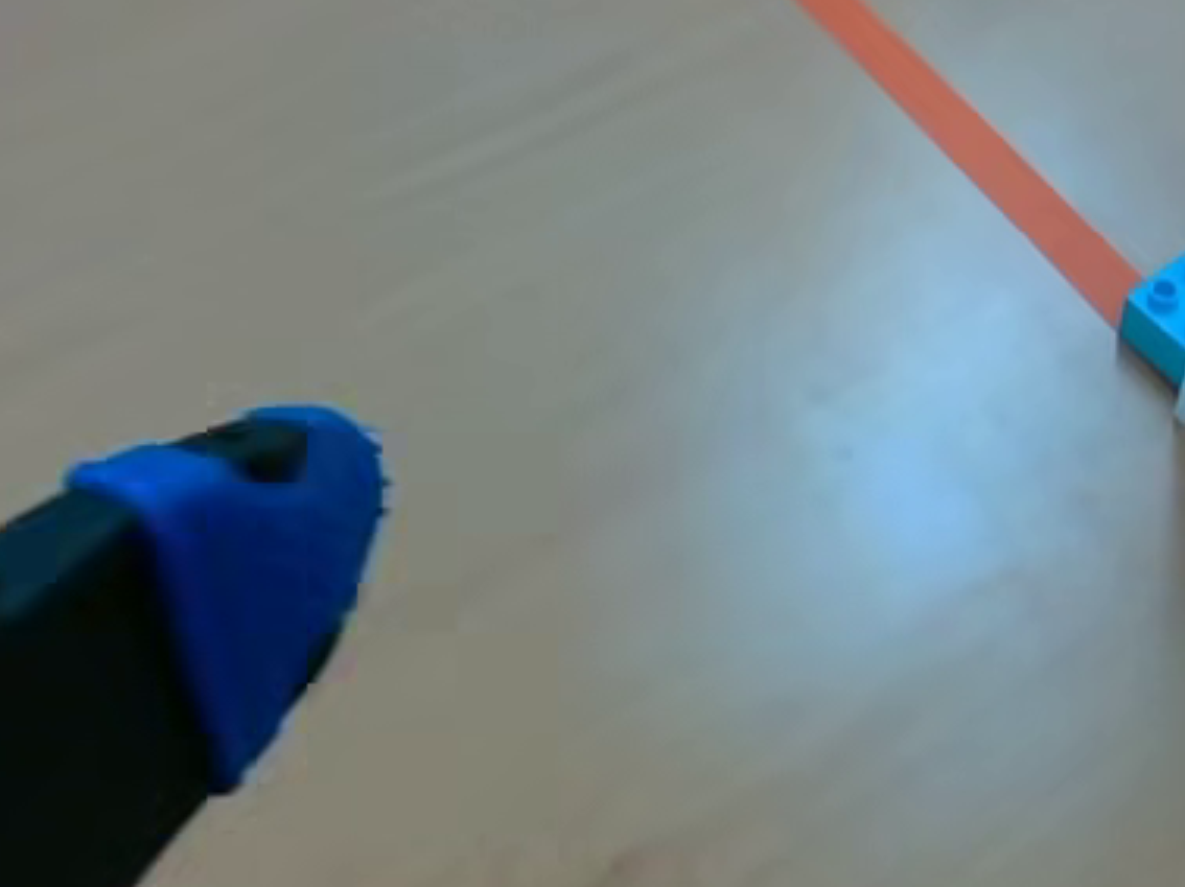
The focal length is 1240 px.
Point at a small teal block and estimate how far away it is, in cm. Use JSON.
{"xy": [1167, 311], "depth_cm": 35.8}
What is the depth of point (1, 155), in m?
0.462
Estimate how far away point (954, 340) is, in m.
0.380
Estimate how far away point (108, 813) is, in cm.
7.9
